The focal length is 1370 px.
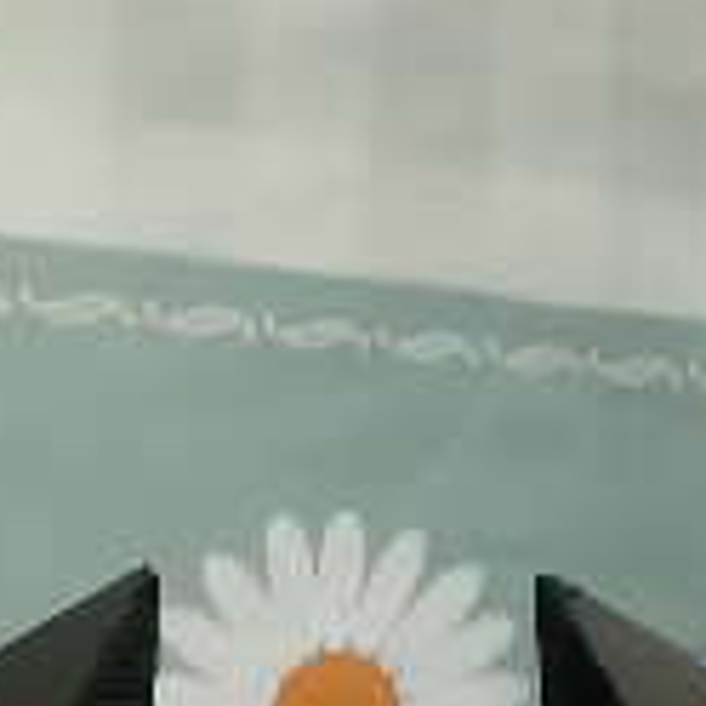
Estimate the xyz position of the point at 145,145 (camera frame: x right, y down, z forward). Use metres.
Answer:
(-0.059, -0.059, 0.394)

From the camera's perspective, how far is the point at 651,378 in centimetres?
42.9

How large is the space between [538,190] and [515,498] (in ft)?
0.313

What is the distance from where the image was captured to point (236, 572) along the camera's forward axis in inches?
15.21

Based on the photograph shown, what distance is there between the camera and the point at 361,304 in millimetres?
406

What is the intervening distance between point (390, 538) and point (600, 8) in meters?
0.182

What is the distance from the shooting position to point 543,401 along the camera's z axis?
418mm

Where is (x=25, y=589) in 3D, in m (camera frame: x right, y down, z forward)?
(-0.089, 0.064, 0.371)

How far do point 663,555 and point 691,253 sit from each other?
0.097 m

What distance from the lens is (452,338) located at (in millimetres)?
413

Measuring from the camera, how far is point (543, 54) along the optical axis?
431mm

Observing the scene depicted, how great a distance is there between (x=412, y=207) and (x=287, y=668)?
14.1 cm

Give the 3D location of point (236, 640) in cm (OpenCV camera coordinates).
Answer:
(-3.3, 8.1, 38.4)

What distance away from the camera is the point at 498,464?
0.411 m

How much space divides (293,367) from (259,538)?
0.050 m

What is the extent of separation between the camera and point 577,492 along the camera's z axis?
41.8 centimetres

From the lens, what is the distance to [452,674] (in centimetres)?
40.0

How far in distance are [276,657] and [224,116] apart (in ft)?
0.515
